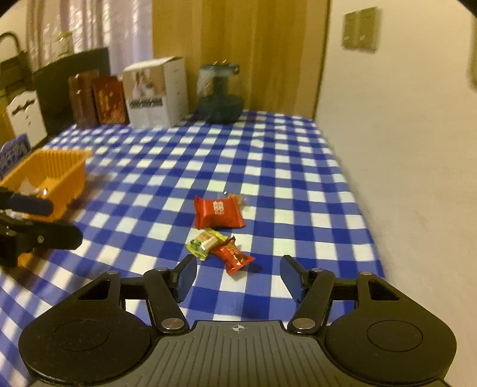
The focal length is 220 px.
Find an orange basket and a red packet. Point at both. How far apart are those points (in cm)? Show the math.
Orange basket: pixel (57, 171), depth ≈ 37.3 cm
Red packet: pixel (219, 212), depth ≈ 28.5 cm
Difference across the image ≈ 39.1 cm
Depth difference = 37.3 − 28.5 = 8.8 cm
Straight-line distance = √(difference across the image² + depth difference²) = √(39.1² + 8.8²) = 40.1 cm
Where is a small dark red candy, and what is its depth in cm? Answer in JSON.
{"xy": [234, 260], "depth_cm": 23.8}
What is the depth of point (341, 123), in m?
0.433
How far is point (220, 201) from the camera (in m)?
0.296
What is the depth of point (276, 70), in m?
0.561
